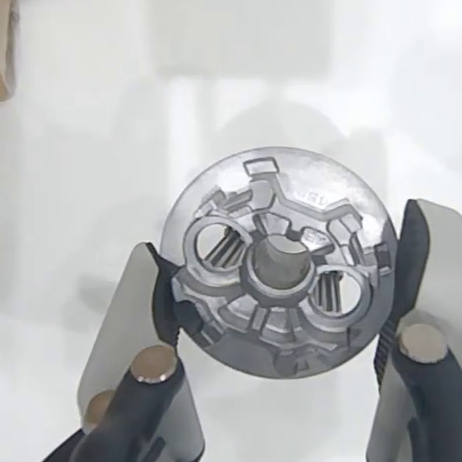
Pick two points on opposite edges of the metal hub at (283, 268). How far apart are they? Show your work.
Actual size ≈ 5.6 cm
Edge pixels: (251, 150), (312, 376)
Size in pixels = √((312 − 251)² + (376 − 150)²) = 234 px
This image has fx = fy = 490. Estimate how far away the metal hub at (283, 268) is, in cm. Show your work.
Distance from the camera = focal length × actual size / size in pixels = 490 × 5.6 / 234 = 11.7 cm
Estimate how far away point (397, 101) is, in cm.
19.0
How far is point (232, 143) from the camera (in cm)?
19.7
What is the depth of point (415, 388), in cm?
8.0
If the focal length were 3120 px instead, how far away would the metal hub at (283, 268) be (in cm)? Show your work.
Distance from the camera = focal length × actual size / size in pixels = 3120 × 5.6 / 234 = 74.7 cm
